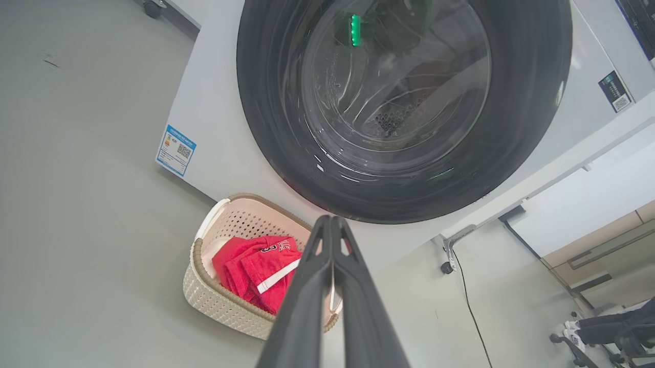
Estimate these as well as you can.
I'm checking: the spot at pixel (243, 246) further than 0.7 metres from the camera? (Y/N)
N

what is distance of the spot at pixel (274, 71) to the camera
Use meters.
Estimated at 0.349 metres.

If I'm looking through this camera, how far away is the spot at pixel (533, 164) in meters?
Roughly 0.362 metres from the viewpoint.

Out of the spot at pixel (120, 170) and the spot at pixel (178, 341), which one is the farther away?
That would be the spot at pixel (120, 170).

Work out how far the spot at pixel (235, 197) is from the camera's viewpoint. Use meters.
0.430 metres from the camera.

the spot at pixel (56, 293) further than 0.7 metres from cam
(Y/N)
N

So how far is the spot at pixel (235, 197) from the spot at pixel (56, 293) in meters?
Close to 0.267 metres.

